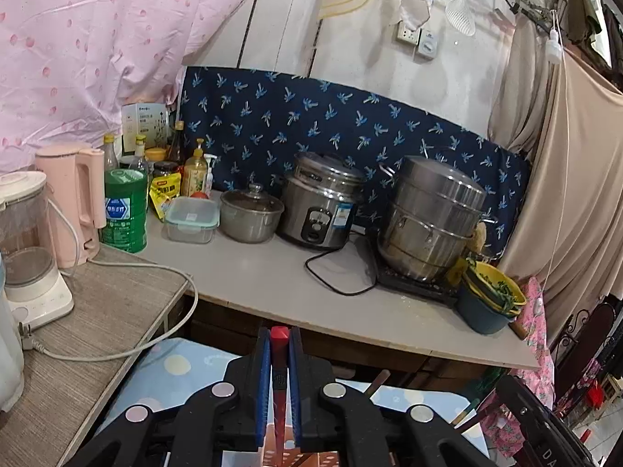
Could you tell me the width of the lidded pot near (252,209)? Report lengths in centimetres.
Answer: 17.2 centimetres
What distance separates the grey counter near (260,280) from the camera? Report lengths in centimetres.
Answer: 66.5 centimetres
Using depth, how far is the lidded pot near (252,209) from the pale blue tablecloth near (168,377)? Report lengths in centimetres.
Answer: 47.3 centimetres
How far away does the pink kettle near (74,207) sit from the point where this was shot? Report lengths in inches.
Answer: 17.2 inches
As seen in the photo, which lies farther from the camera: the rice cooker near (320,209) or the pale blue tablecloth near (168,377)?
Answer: The rice cooker
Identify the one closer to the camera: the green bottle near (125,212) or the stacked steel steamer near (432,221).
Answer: The green bottle
